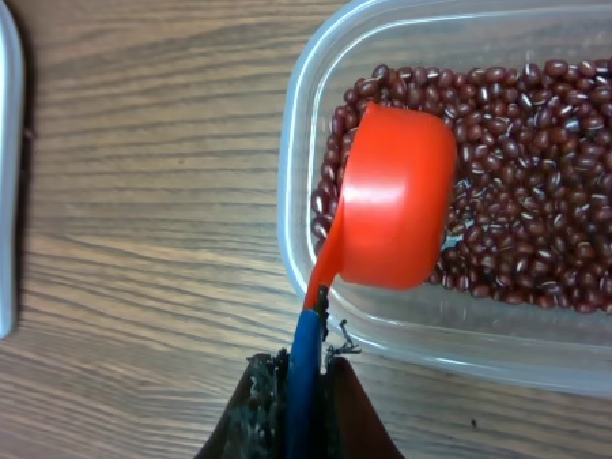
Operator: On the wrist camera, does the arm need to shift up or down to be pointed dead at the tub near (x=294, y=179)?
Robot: up
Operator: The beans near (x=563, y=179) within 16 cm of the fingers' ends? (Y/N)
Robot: Y
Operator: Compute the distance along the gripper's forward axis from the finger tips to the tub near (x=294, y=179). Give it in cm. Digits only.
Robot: 6.1
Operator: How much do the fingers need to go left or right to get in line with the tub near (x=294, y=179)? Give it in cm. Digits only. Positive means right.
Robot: -0.7
